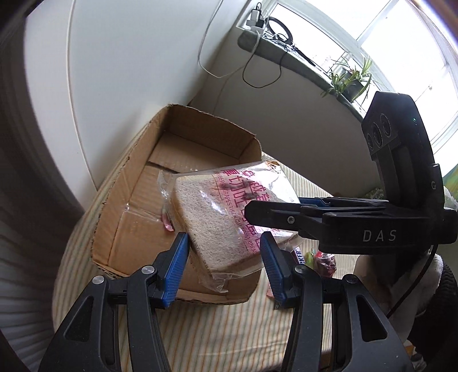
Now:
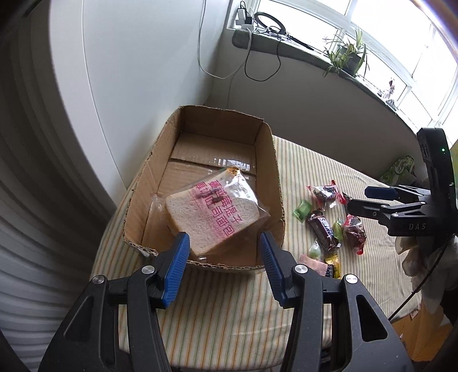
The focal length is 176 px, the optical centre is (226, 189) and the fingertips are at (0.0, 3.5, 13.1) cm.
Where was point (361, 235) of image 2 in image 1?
[331, 267]
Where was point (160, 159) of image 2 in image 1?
[137, 162]
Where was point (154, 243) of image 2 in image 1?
[122, 261]
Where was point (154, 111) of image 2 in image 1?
[138, 103]
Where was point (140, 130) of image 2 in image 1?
[119, 125]
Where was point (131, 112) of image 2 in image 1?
[113, 103]
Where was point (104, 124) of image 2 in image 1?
[78, 114]
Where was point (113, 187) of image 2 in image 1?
[81, 188]
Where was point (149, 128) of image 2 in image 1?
[129, 124]
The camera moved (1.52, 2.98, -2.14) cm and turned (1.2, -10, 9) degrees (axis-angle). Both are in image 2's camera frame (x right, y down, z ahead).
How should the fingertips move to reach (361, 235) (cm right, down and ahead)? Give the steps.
In image 1: (331, 267)
Lens distortion: too large to triangulate
Depth by eye ≈ 23.4 cm
Right of the camera ≈ 23.8 cm
Down from the camera ≈ 8.0 cm
From the fingertips = (right, down, depth) - fingertips = (23.8, 8.0, 23.4) - (0.0, 3.5, 13.1) = (23.8, 4.5, 10.3) cm
Between the fingers? no
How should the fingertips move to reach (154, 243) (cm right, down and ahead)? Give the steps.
In image 1: (122, 261)
Lens distortion: too large to triangulate
Depth by eye ≈ 19.9 cm
Right of the camera ≈ -8.9 cm
Down from the camera ≈ 6.6 cm
From the fingertips = (right, down, depth) - fingertips = (-8.9, 6.6, 19.9) - (0.0, 3.5, 13.1) = (-8.9, 3.1, 6.8) cm
Between the fingers? no
